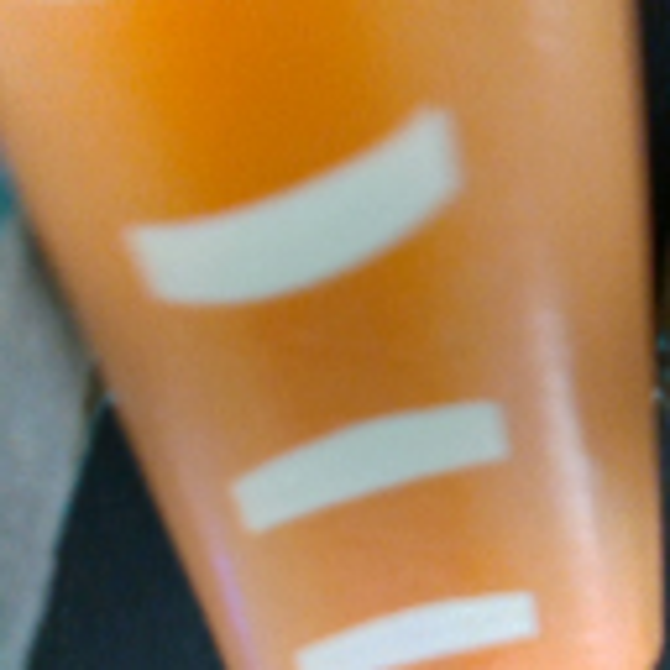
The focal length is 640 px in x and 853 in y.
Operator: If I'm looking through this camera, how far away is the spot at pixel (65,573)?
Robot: 76 mm.
